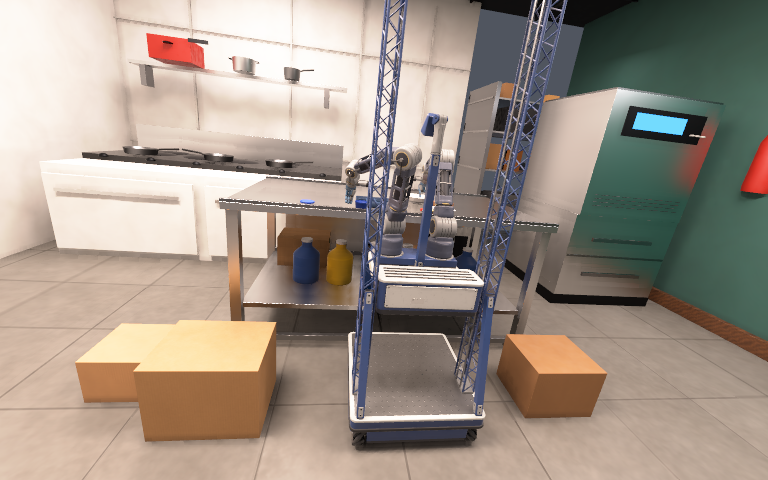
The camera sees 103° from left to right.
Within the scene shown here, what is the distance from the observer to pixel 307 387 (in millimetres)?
1626

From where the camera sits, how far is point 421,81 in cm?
432.0

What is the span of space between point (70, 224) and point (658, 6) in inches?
247.17

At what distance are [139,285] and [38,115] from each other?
2013 millimetres

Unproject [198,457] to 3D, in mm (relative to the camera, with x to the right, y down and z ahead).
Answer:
(-739, 867, 1227)

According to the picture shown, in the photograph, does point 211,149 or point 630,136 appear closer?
point 630,136

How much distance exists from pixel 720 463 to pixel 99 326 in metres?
3.42

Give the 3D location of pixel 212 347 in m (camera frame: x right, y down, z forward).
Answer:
(-0.739, 0.463, 1.328)

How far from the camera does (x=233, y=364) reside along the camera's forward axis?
1.25 meters

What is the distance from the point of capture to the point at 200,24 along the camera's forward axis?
3816 mm

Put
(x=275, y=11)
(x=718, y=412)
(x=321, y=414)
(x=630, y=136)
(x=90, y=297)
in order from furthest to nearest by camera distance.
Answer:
(x=275, y=11), (x=630, y=136), (x=90, y=297), (x=718, y=412), (x=321, y=414)

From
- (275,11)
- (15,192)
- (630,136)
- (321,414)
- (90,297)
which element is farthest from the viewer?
(275,11)

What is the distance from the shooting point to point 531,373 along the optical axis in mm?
1551

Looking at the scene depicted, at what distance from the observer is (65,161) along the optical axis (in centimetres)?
270.6

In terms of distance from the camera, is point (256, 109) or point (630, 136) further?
point (256, 109)

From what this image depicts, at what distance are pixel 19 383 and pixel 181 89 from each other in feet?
12.37

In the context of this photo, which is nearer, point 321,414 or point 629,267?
point 321,414

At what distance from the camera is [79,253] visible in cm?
283.5

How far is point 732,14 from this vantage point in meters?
2.71

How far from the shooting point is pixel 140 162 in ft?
10.08

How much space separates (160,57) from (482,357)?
4.23 metres

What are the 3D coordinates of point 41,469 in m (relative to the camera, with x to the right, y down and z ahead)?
(-1.256, 0.841, 1.129)

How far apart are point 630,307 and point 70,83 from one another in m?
6.05
